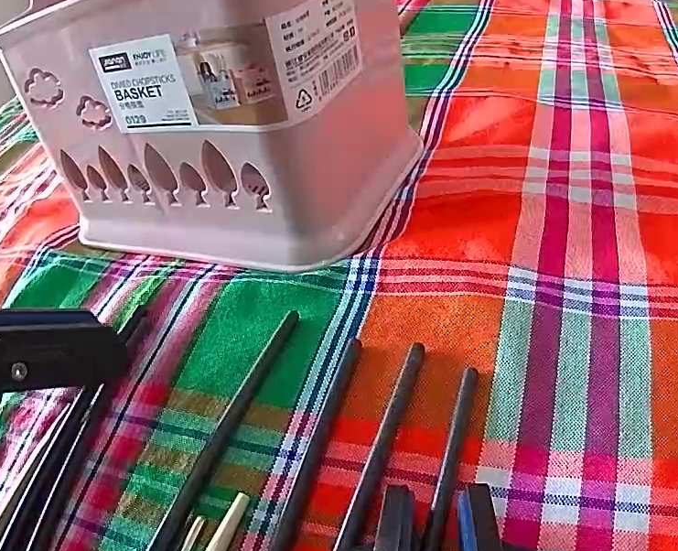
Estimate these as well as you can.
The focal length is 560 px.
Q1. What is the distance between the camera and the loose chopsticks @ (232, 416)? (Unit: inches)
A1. 6.0in

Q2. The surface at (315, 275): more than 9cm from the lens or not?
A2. yes

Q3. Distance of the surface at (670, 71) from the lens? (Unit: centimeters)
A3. 27.3cm

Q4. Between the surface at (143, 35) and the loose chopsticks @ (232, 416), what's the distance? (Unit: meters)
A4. 0.116m

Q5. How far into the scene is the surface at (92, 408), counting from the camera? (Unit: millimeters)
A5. 168mm

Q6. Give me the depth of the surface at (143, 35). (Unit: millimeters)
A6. 154mm

